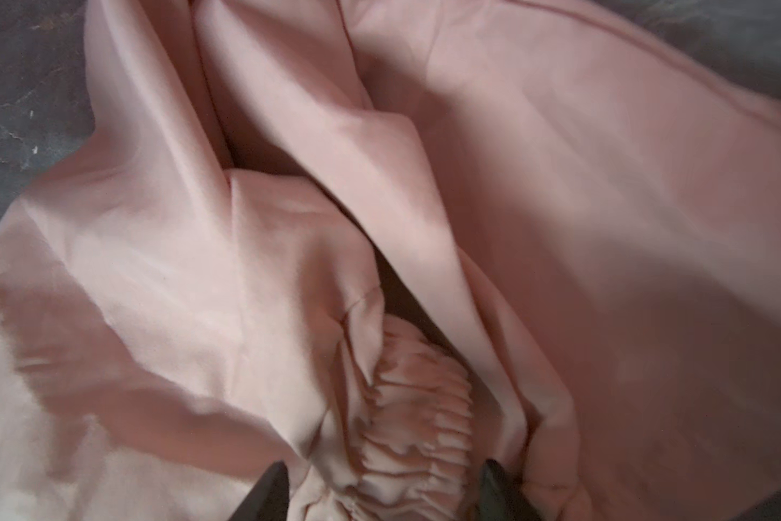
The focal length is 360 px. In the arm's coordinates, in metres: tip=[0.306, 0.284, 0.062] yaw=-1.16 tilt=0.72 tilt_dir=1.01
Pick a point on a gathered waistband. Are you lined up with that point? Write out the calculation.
Gathered waistband: at (416, 440)
Going straight down, the gripper lands at: (376, 484)
Offset right in the picture ≈ 0.009 m
Offset up in the picture ≈ 0.010 m
Picture right, in the arm's axes = (cos(yaw), sin(yaw)) = (cos(-1.16), sin(-1.16)) = (0.399, -0.917)
Picture up, in the arm's axes = (-sin(yaw), cos(yaw)) = (0.917, 0.399)
Move = offset right × picture right + offset up × picture up = 0.009 × (0.399, -0.917) + 0.010 × (0.917, 0.399) = (0.013, -0.004) m
New position = tip + move = (0.306, 0.284) + (0.013, -0.004) = (0.319, 0.280) m
Distance to move = √(0.013² + (-0.004)²) = 0.014 m
Lined up (within 0.02 m)? 0.014 < 0.02, so yes
